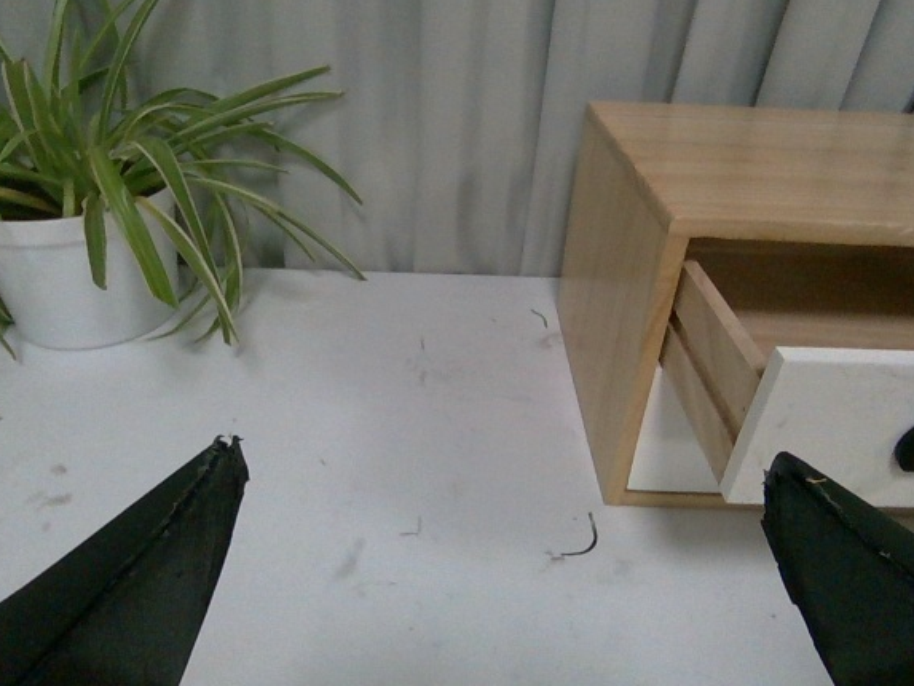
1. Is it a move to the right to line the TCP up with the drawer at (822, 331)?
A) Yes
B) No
A) Yes
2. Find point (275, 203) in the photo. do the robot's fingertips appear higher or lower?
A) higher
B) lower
B) lower
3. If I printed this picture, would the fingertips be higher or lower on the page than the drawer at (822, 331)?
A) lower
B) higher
A) lower
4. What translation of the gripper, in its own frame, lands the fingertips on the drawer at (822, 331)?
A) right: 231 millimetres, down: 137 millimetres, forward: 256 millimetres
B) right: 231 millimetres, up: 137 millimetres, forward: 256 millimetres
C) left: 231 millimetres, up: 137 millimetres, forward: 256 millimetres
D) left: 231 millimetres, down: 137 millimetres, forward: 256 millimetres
A) right: 231 millimetres, down: 137 millimetres, forward: 256 millimetres
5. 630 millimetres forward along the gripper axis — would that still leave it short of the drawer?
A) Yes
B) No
B) No
